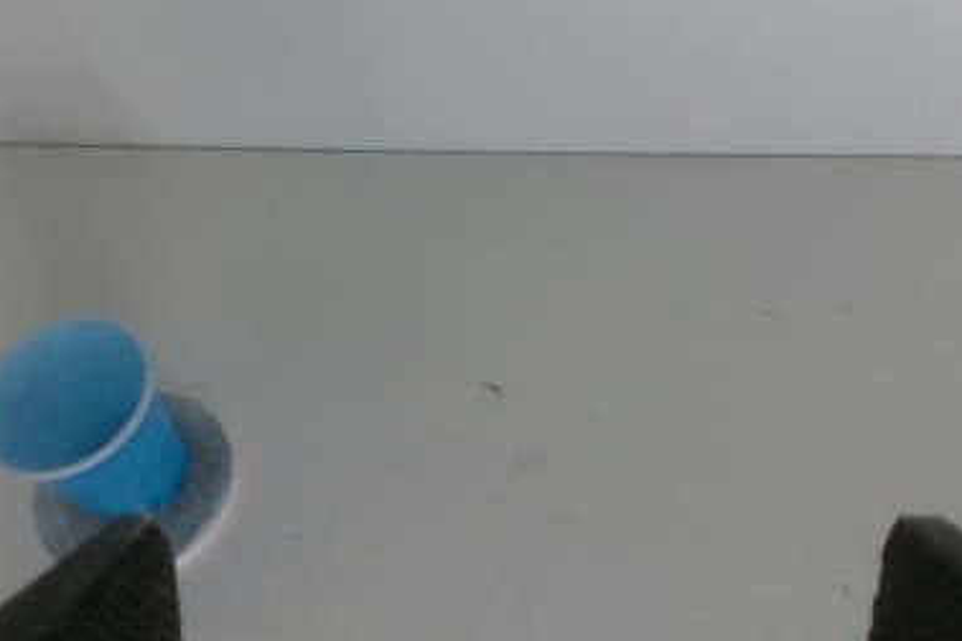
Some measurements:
* **side shift to align with the cup at x=87, y=418:** 16.2 cm to the left
* **the cup at x=87, y=418 approach depth from the jaw tips:** 32.1 cm
